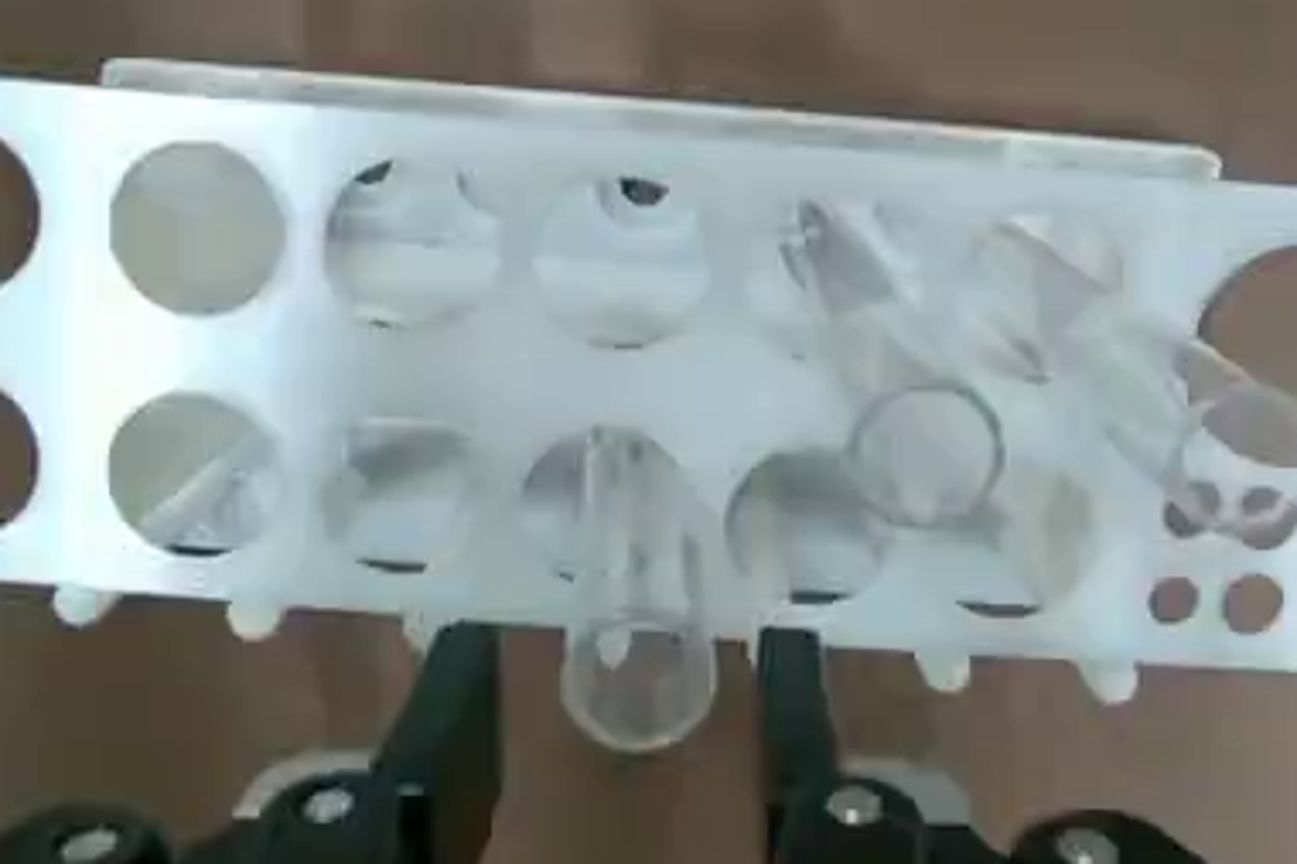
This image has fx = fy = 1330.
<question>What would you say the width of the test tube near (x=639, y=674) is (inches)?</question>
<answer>~0.6 inches</answer>
